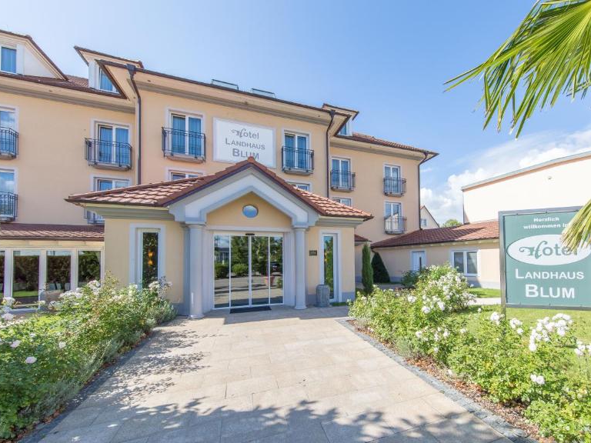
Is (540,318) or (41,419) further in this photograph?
(540,318)

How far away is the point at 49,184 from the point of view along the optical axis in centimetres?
1559

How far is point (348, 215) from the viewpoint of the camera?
11.1 metres

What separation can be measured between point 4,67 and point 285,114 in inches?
564

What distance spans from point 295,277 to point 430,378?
21.7 ft

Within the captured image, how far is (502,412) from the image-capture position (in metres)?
3.21

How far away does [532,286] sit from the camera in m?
5.19

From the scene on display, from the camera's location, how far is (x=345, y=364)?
5196 mm

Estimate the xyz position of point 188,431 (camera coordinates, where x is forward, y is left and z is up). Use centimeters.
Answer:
(359, 123, -251)

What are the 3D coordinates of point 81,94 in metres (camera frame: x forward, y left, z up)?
(15.77, 10.46, 6.38)

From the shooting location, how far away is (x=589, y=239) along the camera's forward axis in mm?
2842

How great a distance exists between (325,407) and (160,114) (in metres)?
14.6

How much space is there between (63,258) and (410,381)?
15.3m

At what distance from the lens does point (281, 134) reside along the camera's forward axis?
16.1m

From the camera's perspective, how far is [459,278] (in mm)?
9970

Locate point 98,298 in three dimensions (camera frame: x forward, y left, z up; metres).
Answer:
(6.70, 4.12, -1.66)

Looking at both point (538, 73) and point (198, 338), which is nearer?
point (538, 73)

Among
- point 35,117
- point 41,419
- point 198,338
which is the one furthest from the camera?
point 35,117

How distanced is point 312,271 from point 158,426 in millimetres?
7721

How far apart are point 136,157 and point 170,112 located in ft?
8.72

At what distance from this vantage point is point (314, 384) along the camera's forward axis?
4.50 metres

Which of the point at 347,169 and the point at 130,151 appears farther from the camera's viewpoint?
the point at 347,169

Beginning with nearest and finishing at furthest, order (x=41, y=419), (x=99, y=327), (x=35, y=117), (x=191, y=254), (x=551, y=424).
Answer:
(x=551, y=424), (x=41, y=419), (x=99, y=327), (x=191, y=254), (x=35, y=117)
